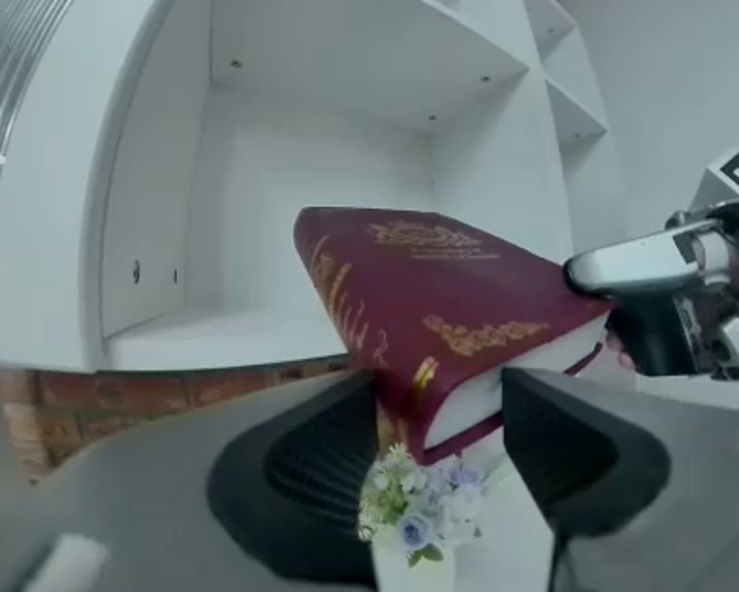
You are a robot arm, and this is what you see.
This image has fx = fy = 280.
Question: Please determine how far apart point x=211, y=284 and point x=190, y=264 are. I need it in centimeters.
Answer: 3.5 cm

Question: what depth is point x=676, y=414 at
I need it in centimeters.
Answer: 4.9 cm

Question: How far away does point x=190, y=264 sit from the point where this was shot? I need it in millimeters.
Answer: 337 mm

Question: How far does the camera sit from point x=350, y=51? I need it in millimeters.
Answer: 267 mm

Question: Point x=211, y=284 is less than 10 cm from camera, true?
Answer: no

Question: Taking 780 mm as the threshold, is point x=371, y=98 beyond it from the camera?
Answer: no

